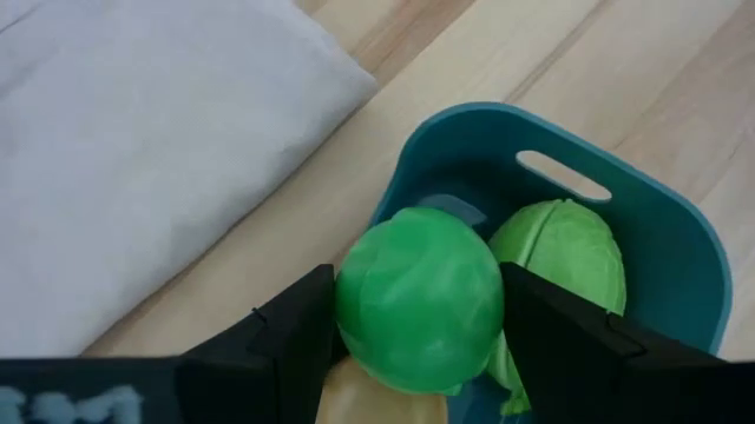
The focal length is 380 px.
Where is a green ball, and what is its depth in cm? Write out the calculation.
Position in the image: (418, 283)
Opposite edges: (419, 207), (419, 392)
Size in the image = 392 − 207 = 185 px
Real size ≈ 4.2 cm
Depth = focal length × real size ÷ size in the image = 380 × 4.2 ÷ 185 = 8.6 cm
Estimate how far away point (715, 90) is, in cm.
17.9
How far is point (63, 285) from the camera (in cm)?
12.8
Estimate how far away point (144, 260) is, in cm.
13.3
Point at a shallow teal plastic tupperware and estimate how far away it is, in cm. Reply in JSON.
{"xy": [460, 176], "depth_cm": 14.8}
